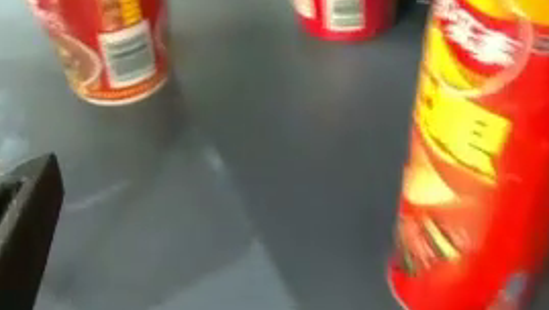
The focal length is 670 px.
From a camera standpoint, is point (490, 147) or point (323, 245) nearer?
point (490, 147)

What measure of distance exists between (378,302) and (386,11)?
20.4 cm

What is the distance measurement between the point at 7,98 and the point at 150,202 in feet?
0.418

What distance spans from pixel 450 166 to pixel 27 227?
0.166 metres

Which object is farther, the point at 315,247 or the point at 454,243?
the point at 315,247

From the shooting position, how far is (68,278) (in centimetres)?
33.6

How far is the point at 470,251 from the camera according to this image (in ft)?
0.862

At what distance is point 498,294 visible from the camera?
0.925ft

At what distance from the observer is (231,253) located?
0.346 meters

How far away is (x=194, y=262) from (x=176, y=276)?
1.2 cm

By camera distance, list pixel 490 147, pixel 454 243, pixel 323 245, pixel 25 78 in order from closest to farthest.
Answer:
pixel 490 147, pixel 454 243, pixel 323 245, pixel 25 78

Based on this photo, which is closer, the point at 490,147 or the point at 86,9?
the point at 490,147

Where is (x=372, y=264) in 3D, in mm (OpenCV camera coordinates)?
(50, 56, 339)

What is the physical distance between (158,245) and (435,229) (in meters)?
0.152

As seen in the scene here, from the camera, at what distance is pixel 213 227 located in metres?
0.358

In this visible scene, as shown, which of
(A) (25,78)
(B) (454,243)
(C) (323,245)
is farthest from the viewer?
(A) (25,78)

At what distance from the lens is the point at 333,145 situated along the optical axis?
39.2 cm

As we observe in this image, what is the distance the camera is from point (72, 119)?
41.0 cm

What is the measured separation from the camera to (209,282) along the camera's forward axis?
33.5cm

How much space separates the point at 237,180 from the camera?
0.378 m

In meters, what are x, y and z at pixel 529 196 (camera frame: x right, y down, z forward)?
(0.088, 0.015, 0.231)

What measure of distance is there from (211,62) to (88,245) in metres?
0.153

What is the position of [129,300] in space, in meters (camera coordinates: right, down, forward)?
(-0.072, 0.073, 0.328)
